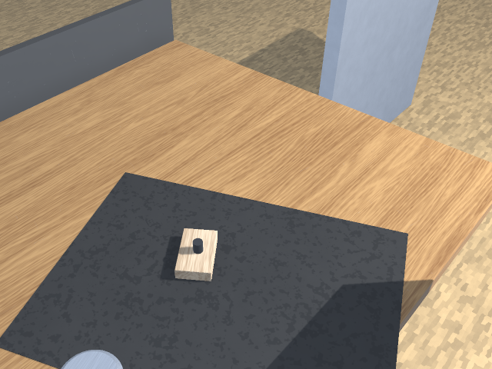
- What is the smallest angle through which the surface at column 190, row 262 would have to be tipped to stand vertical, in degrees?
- 90°
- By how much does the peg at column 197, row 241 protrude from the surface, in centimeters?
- 1.5 cm
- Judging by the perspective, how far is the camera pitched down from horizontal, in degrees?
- 40°
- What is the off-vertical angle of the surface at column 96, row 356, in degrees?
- 89°
